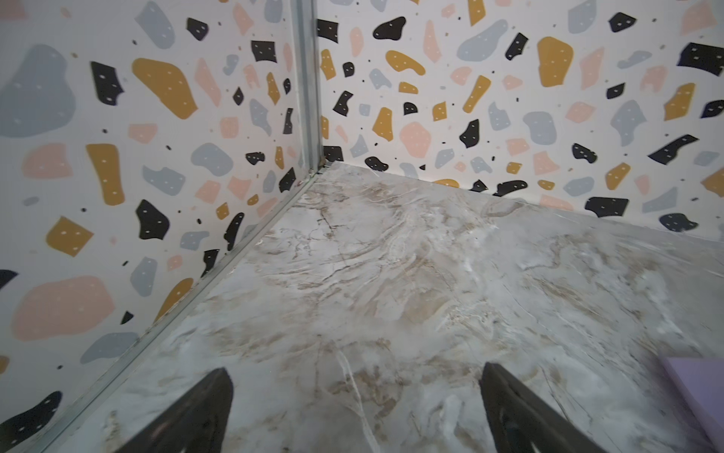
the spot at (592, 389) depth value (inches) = 8.4
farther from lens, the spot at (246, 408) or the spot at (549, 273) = spot at (549, 273)
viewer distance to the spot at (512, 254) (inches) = 13.0
